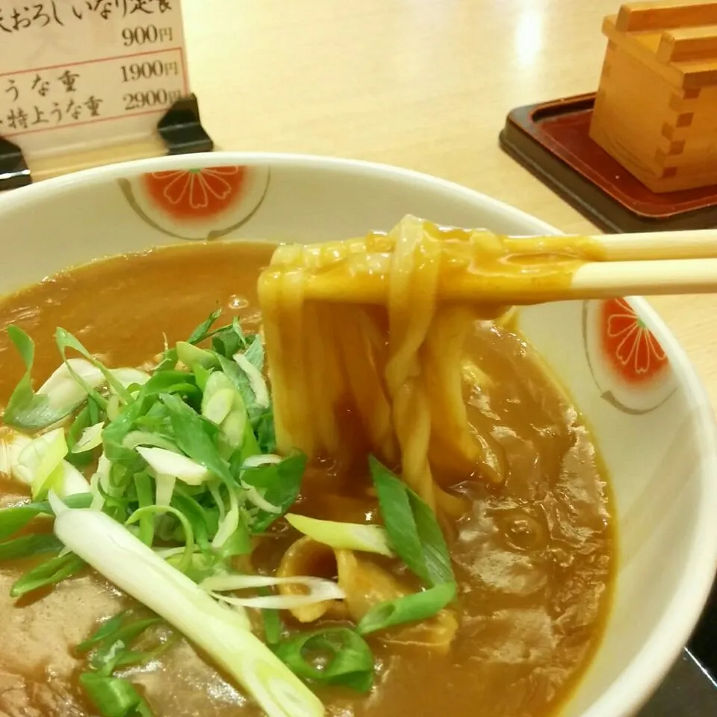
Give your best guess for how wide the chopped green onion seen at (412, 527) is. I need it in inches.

0.5 in

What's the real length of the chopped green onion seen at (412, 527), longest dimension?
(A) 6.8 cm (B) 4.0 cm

(B) 4.0 cm

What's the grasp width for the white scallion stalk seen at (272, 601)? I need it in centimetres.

0.8 cm

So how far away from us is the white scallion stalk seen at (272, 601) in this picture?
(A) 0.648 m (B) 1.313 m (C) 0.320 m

(C) 0.320 m

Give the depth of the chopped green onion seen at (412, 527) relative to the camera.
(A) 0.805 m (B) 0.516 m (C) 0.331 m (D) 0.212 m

(C) 0.331 m

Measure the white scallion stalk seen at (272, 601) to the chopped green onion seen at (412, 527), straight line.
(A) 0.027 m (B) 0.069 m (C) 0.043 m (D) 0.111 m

(C) 0.043 m

